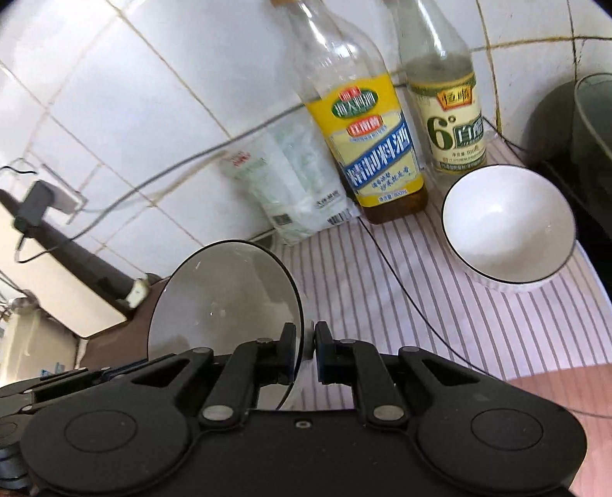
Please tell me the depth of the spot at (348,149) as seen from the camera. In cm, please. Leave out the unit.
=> 24.1
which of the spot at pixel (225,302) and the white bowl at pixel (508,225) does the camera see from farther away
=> white bowl
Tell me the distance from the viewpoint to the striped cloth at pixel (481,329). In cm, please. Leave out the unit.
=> 20.5
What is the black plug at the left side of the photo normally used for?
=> It is used to connect an electrical device to a power supply.
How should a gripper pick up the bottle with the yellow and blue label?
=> Grip it firmly around the body and keep it upright, since it may be glass and has liquid inside.
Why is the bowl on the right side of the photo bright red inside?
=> The inside of that bowl is actually white, not red.
